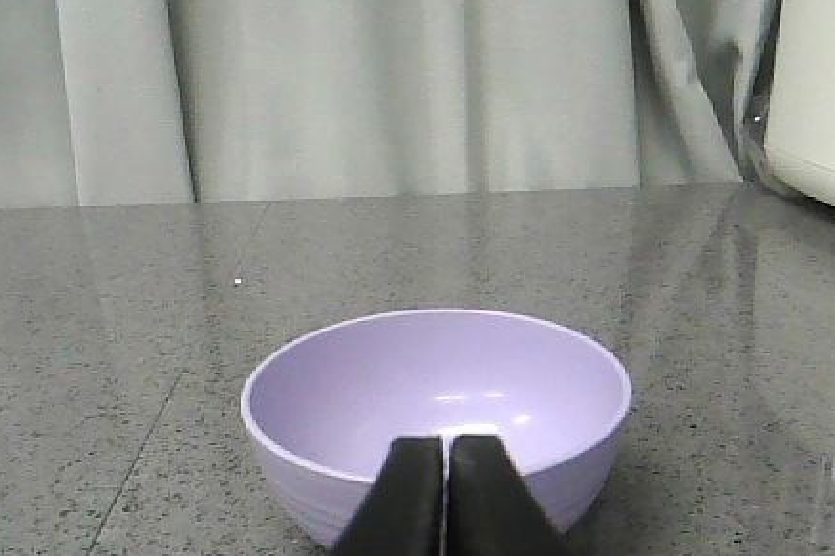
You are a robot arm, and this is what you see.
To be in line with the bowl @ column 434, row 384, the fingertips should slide three millimetres left.
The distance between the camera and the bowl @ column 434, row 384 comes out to three hundred eighty-eight millimetres.
